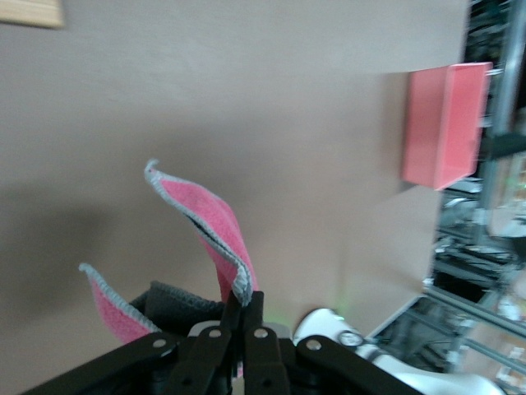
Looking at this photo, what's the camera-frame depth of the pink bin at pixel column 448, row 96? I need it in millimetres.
It's about 791 millimetres away.

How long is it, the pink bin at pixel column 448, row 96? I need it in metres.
Roughly 0.324 metres at its longest.

